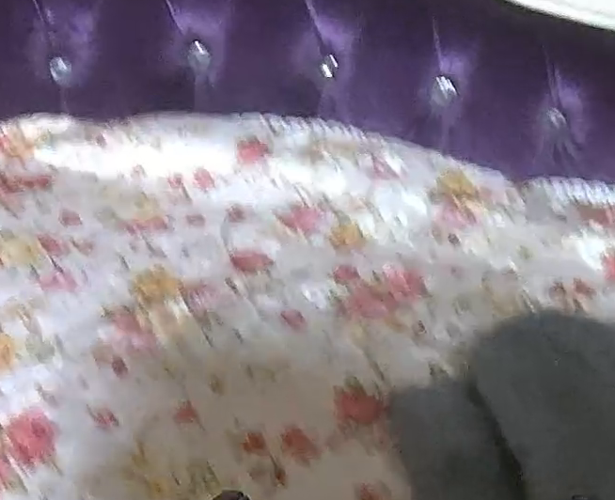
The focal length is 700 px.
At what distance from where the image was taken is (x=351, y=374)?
311mm

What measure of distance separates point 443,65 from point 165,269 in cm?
28.1

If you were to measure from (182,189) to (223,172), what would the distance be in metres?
0.027

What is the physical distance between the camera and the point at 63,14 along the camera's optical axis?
18.94 inches

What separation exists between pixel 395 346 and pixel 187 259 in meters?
0.119

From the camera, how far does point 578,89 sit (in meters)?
0.503

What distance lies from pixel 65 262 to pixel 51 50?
0.729ft

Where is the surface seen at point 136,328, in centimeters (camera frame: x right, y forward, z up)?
(-7.9, 31.4, -3.4)

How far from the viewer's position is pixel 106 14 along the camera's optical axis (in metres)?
0.491

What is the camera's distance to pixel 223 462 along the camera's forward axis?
26.0 cm

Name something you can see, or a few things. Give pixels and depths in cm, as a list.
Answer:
- floral sheet (42,321): 31.0 cm

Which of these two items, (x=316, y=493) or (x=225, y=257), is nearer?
(x=316, y=493)

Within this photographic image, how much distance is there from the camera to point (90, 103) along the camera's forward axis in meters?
0.517

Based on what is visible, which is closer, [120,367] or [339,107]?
[120,367]

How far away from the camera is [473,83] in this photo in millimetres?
519

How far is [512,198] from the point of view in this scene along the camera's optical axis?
1.520 ft

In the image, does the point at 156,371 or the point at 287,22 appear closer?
the point at 156,371

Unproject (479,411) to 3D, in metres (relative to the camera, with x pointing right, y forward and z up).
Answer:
(0.070, 0.274, -0.065)
